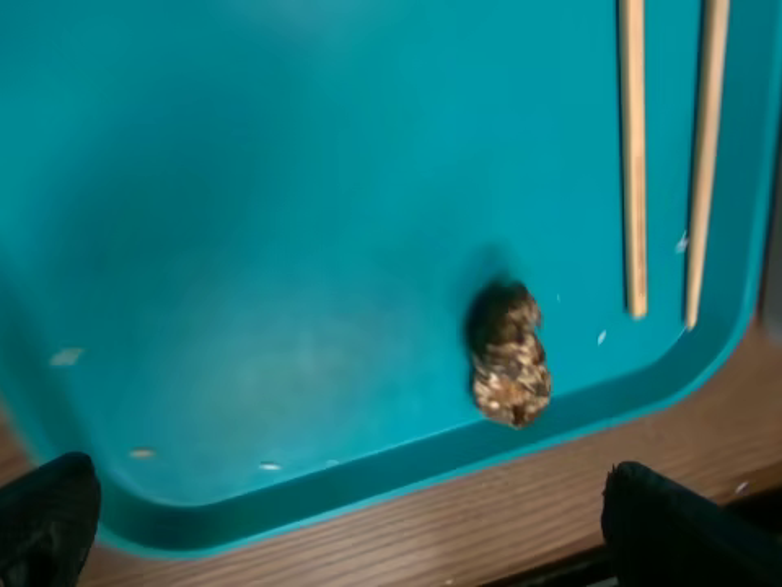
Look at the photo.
[request] Relative to the gripper, where exactly is the teal tray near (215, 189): left/right, above/below, ahead/behind? Measure in cm.
[reply] left: 4.7 centimetres, up: 2.4 centimetres, forward: 10.9 centimetres
